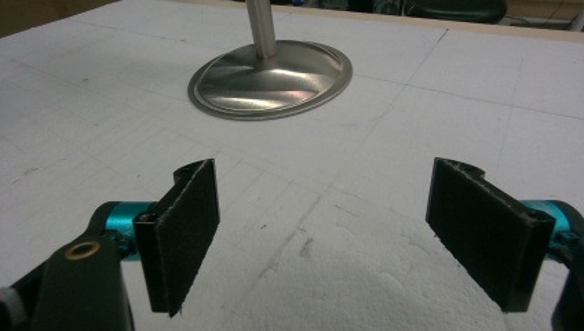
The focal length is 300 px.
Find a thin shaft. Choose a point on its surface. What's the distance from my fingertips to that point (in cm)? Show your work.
Where the fingertips would meet: at (315, 182), depth ≈ 11.2 cm
Thin shaft: at (269, 39), depth ≈ 24.8 cm
Forward = object depth − fingertip depth = 24.8 − 11.2 = 13.6 cm
Right of the fingertips ≈ -2.7 cm
Down from the fingertips ≈ -11.1 cm
Distance = √(forward² + right² + down²) = √(13.6² + (-2.7)² + (-11.1)²) = 17.8 cm
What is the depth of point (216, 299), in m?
0.13
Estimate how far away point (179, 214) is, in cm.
7.6
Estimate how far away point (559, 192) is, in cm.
14.8
